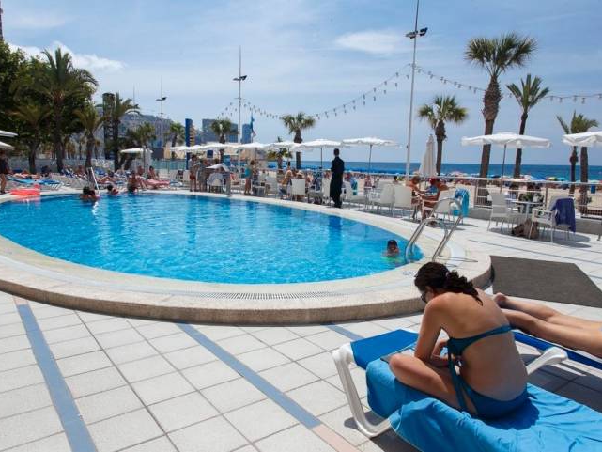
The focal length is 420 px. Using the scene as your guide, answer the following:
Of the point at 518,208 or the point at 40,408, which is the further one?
the point at 518,208

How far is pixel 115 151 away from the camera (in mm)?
36185

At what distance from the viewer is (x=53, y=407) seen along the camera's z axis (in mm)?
2679

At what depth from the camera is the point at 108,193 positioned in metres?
18.1

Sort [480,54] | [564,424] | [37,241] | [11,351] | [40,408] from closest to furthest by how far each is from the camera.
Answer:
1. [564,424]
2. [40,408]
3. [11,351]
4. [37,241]
5. [480,54]

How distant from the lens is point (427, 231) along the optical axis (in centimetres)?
962

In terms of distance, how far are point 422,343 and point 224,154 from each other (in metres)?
38.0

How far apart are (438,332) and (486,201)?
478 inches

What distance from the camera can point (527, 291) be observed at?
562 cm

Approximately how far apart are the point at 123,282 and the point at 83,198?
39.8ft

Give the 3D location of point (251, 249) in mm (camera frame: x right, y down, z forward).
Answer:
(-1033, 486, 8742)

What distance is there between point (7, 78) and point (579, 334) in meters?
37.3

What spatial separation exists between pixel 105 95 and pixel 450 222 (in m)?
35.9

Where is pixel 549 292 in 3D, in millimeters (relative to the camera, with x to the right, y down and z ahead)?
(3280, 879, 5597)

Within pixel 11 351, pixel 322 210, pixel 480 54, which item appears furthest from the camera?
pixel 480 54

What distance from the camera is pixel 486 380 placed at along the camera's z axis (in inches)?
84.0

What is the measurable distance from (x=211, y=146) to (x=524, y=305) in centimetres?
2498

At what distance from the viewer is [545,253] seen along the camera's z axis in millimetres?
8202

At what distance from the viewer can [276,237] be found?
395 inches

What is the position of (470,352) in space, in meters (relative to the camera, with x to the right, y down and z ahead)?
(0.85, 0.63, 2.12)

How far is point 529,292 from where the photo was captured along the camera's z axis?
5583 millimetres

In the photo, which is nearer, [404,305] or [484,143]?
[404,305]

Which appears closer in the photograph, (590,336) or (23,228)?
(590,336)
